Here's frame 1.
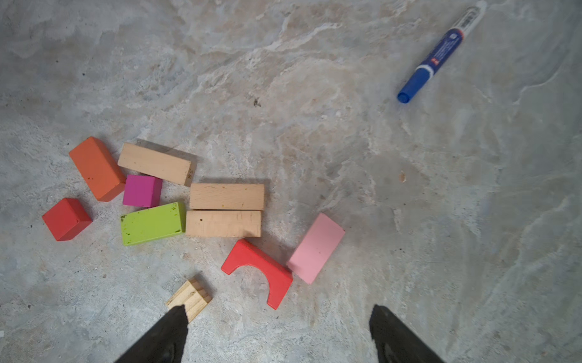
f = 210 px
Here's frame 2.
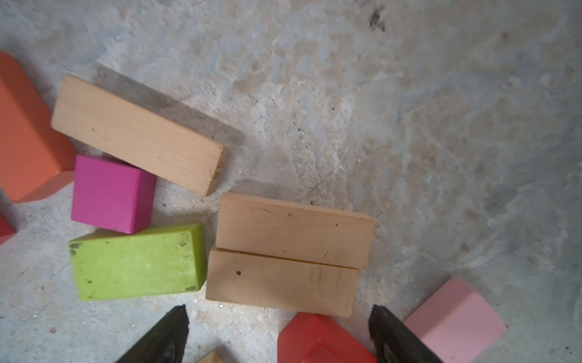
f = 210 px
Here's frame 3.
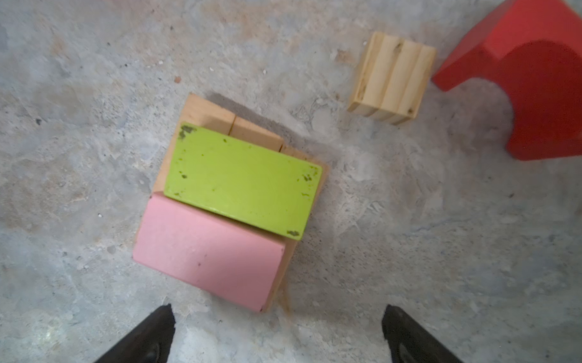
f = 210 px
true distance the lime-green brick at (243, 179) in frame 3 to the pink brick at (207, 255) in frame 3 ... 33 mm
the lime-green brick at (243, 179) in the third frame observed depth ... 86 mm
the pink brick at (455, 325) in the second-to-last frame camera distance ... 113 mm
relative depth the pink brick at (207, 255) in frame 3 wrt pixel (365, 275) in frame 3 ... -31 mm
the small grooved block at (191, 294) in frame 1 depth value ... 194 mm
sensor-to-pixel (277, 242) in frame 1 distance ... 221 mm
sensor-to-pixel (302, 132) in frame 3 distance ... 116 mm
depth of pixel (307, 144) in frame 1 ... 240 mm
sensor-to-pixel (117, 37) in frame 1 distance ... 254 mm
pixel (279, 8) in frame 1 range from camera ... 268 mm
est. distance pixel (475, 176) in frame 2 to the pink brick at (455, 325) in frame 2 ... 74 mm
